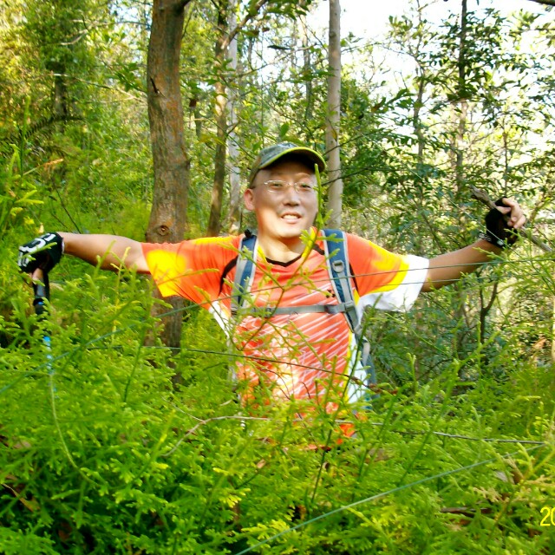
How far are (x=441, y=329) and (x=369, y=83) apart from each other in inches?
262

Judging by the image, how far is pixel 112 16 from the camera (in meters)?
7.30

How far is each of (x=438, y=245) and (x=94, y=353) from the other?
5.52 meters

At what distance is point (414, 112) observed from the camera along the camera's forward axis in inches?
294

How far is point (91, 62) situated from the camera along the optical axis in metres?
9.79

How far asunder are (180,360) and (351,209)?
646 cm

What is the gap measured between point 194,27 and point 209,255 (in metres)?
9.69

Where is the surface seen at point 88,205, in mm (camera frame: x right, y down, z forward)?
(-1890, -725, 6281)

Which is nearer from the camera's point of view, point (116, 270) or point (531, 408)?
point (531, 408)

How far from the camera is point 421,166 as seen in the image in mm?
6207

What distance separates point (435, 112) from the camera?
22.0 ft

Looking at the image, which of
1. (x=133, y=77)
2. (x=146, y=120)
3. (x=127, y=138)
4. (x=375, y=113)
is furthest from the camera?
(x=146, y=120)

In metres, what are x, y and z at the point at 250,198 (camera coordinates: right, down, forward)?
(-0.11, -0.32, 2.54)

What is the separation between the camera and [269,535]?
2.42 feet

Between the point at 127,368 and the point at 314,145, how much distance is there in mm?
5092

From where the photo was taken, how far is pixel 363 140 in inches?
263

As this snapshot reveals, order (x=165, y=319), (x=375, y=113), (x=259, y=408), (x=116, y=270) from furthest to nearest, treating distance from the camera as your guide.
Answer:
(x=375, y=113), (x=165, y=319), (x=116, y=270), (x=259, y=408)

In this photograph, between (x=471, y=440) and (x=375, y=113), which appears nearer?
(x=471, y=440)

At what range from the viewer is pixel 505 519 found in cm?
70

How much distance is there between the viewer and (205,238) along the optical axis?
7.61 feet

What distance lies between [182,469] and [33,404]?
0.19m

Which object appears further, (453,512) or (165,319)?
(165,319)

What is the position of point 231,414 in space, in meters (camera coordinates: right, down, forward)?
(-0.07, 0.20, 0.90)
